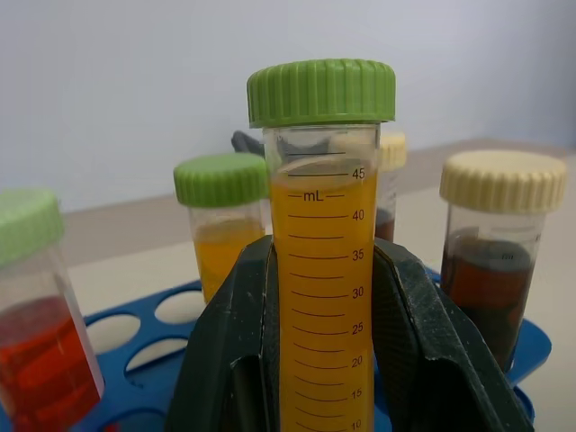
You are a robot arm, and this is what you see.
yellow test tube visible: Yes
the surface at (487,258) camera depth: 117mm
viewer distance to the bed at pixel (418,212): Not found
